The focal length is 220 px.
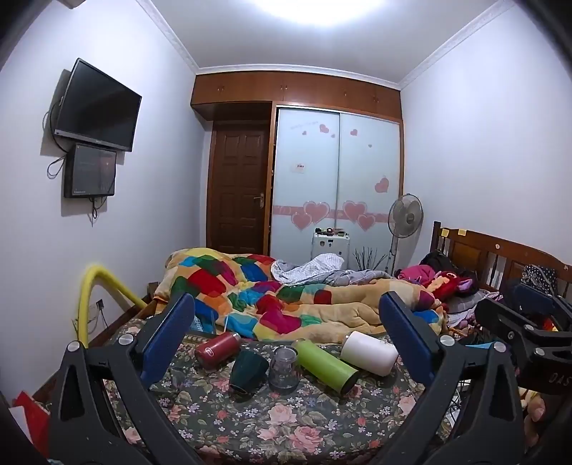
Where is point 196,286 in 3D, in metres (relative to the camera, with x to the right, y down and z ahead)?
(-0.389, 0.242, 0.871)

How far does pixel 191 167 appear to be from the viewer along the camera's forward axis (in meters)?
2.560

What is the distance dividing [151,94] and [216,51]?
943 millimetres

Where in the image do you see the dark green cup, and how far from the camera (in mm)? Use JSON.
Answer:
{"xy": [247, 370], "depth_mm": 387}

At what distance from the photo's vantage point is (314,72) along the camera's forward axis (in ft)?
6.863

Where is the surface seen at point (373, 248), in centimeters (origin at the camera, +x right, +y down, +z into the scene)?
(99.6, 20.7, 241.3)

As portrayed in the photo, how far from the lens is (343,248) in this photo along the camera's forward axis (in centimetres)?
208.3

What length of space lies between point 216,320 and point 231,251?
239.1 centimetres

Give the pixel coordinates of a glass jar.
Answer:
(282, 368)

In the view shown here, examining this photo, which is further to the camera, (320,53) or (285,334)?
(320,53)

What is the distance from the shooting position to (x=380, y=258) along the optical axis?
94.78 inches

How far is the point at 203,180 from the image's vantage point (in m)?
2.942

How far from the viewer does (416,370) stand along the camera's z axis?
7.0 cm

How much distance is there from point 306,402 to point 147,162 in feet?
6.500

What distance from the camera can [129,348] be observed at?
0.064 m

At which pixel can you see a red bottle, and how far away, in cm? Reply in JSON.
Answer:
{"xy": [218, 349], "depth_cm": 45.3}

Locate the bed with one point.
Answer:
(286, 422)

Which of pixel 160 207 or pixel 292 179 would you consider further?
pixel 292 179

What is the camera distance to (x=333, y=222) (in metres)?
2.401

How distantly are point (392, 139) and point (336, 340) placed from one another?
2394mm

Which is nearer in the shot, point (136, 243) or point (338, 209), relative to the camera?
point (136, 243)
